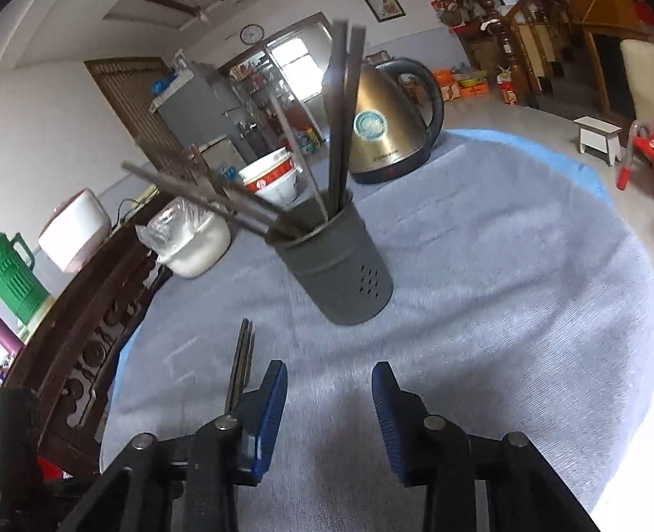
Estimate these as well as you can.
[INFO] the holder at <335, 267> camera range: 0.215 meters
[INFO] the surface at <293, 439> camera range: 0.188 meters
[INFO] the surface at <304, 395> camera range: 0.217 meters
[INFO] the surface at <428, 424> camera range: 0.069 meters
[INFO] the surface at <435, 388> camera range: 0.169 meters
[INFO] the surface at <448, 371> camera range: 0.174 meters
